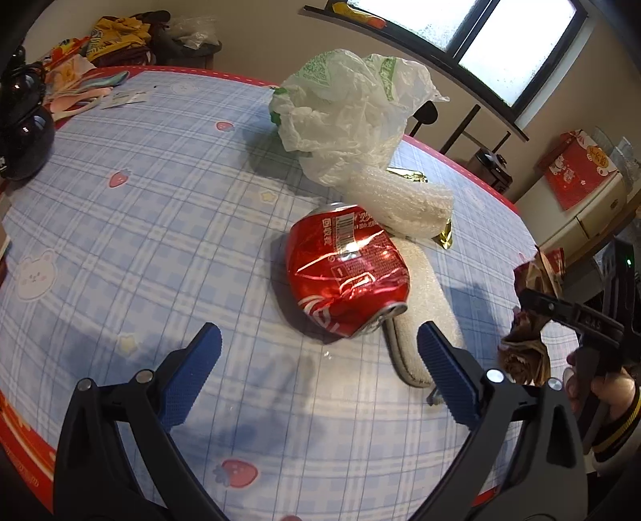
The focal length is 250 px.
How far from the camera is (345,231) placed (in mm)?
194

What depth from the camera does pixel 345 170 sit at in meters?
0.227

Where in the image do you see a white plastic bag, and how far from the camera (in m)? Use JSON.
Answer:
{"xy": [348, 116], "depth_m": 0.206}

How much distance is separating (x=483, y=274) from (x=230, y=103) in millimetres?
471

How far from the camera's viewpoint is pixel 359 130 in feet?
0.725

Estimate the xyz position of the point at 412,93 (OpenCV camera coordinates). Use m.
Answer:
(0.117, -0.209, 0.249)

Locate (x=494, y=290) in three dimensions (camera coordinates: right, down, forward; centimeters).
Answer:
(26.2, 4.9, 30.2)

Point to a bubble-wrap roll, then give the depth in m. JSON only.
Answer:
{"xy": [400, 200], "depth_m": 0.225}

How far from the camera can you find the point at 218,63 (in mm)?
820

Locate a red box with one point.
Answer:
[577,168]

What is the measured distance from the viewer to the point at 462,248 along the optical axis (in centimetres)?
32.0

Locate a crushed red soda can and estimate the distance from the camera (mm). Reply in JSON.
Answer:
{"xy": [346, 275], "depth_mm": 183}

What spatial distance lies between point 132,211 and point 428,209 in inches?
11.42

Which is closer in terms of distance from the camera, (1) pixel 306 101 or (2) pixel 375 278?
(2) pixel 375 278

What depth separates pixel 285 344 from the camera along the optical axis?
0.568 ft

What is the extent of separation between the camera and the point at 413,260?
0.778 feet

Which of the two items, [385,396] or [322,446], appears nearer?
[322,446]

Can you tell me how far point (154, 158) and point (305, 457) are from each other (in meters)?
0.320

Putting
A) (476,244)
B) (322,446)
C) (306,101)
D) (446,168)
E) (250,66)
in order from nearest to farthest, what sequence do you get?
1. (322,446)
2. (306,101)
3. (476,244)
4. (446,168)
5. (250,66)

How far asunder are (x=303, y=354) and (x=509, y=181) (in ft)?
4.584

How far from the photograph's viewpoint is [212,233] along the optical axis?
0.199 m
